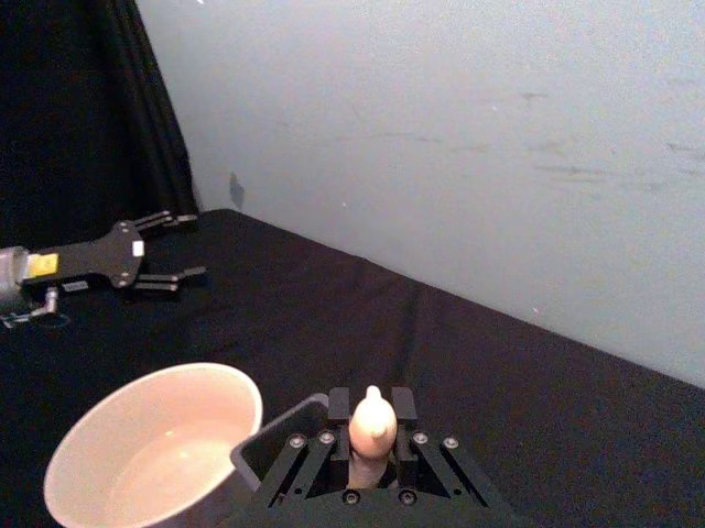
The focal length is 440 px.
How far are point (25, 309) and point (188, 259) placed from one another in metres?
0.339

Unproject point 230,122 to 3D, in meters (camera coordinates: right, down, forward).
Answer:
(-0.212, -0.253, 0.770)

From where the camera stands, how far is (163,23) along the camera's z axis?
81.3 centimetres

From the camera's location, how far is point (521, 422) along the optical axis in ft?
1.085

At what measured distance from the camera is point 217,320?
521 millimetres

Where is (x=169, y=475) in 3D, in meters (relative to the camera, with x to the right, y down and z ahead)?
(-0.129, 0.151, 0.307)

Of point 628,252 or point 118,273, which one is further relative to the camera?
point 118,273

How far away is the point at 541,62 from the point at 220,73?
1.831ft

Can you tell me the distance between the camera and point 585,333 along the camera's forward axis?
1.336ft

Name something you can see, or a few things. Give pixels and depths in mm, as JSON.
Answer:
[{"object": "cup", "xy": [238, 399], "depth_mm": 318}]

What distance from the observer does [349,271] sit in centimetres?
58.9

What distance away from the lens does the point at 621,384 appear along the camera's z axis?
1.135 ft

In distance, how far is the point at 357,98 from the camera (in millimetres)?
511

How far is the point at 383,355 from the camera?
0.423 metres

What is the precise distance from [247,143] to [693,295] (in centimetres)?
65.9

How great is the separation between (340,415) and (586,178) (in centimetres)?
30.7

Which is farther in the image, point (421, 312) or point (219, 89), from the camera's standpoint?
point (219, 89)

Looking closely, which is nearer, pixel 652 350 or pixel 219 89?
pixel 652 350
